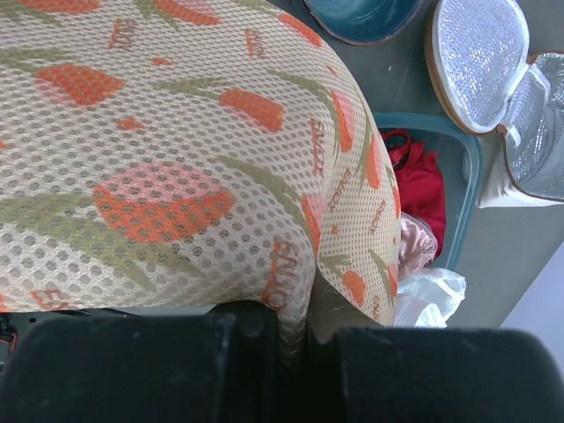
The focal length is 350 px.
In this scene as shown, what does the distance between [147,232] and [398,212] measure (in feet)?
0.596

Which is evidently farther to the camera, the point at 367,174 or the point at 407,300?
the point at 407,300

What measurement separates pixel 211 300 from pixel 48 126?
2.50 inches

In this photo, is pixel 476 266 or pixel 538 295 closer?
pixel 476 266

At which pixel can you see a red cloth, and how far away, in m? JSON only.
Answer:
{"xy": [421, 181], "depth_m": 0.440}

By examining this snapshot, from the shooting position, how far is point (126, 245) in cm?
7.7

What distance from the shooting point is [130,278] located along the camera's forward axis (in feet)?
0.249

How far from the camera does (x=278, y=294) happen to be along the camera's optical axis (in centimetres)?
8.3

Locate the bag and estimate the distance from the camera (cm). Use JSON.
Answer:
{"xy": [176, 167], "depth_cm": 8.8}

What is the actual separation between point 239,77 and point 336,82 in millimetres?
46

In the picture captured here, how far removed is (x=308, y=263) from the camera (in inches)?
3.45

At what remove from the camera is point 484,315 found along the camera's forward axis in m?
0.692

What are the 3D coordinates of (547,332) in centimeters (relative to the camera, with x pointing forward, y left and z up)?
(70.6, -54.2, -25.0)

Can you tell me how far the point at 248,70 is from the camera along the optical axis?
0.122 meters

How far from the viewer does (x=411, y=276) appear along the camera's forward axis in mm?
404

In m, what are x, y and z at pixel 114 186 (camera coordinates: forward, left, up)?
(0.083, 0.042, 0.006)

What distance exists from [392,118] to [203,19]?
0.250 metres

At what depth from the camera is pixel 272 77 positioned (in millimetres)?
122

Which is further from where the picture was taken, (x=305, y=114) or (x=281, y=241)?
(x=305, y=114)
